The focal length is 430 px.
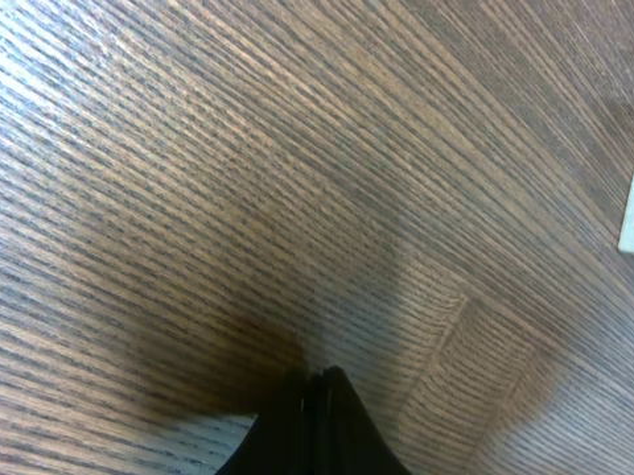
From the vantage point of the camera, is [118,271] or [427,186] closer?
[118,271]

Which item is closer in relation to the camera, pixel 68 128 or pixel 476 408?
pixel 68 128

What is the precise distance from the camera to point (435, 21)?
101 mm

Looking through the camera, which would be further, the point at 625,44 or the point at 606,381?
the point at 606,381

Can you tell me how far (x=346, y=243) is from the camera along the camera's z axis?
10.0cm

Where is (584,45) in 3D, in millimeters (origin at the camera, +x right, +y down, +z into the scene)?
(78, -56, 125)

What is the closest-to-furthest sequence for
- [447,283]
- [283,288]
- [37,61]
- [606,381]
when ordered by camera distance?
[37,61]
[283,288]
[447,283]
[606,381]

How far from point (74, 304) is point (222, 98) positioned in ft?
0.16

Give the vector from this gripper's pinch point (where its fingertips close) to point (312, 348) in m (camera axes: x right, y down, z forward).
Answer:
(0.000, -0.008, 0.005)

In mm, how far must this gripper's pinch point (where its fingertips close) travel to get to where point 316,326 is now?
14

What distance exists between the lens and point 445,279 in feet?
0.38

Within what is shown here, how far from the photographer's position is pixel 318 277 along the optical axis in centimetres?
9.8

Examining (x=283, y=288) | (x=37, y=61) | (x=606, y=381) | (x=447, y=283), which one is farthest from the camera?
(x=606, y=381)

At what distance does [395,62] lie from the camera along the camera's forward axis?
0.10 m

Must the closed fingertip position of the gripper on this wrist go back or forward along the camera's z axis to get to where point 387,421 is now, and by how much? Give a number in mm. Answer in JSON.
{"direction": "forward", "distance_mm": 19}

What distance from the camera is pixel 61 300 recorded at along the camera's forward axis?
0.256 ft

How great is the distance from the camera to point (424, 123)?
10.4cm

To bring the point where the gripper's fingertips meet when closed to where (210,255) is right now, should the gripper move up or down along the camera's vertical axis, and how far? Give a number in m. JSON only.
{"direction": "up", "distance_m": 0.030}

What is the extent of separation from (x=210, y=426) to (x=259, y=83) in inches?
2.89

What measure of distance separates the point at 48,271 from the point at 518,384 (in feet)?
0.44

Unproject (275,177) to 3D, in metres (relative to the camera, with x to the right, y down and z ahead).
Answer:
(-0.009, -0.013, 0.090)

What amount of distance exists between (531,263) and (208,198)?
0.10m

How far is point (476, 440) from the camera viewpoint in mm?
131

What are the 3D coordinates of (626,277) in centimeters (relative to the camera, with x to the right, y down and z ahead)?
(11.0, 1.4, 15.2)

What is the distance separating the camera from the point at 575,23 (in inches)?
4.81

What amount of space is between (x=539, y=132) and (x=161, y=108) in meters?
0.10
